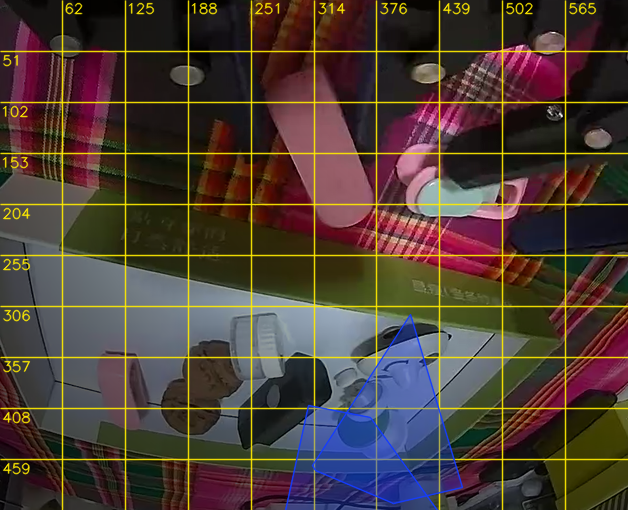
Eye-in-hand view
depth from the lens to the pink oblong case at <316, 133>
The pink oblong case at <316, 133> sits about 10 centimeters away.
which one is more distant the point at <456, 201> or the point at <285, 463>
It would be the point at <285, 463>.
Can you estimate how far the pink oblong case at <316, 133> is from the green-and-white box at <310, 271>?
About 5 centimeters apart.
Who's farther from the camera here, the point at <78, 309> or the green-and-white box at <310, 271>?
Farther: the point at <78, 309>
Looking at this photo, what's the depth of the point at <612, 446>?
The point at <612, 446> sits about 32 centimeters away.
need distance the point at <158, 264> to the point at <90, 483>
Roughly 39 centimeters.
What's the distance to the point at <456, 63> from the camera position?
Close to 7 centimeters.
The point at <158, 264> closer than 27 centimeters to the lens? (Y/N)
Y
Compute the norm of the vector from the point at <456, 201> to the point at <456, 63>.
They're about 6 centimeters apart.
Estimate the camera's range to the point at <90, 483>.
I'd estimate 34 centimeters.
